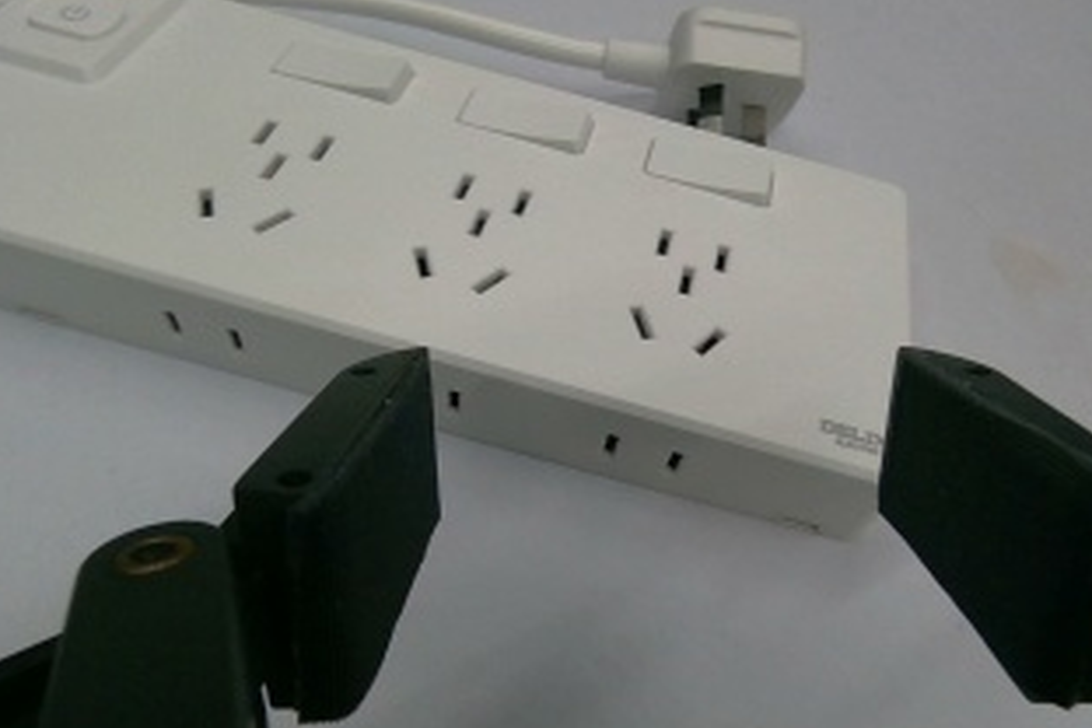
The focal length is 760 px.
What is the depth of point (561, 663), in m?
0.133
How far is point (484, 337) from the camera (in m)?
0.140
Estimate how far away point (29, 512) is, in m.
0.133
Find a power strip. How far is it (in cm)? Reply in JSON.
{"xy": [253, 194], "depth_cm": 15.0}
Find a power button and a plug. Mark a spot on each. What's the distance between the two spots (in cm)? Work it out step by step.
Power button: at (78, 15), depth ≈ 16.7 cm
Plug: at (722, 71), depth ≈ 19.3 cm
Offset in the image plane ≈ 14.7 cm
Depth offset = 19.3 - 16.7 = 2.6 cm
Total distance = √(offset in the image plane² + depth offset²) = √(14.7² + 2.6²) = 14.9 cm
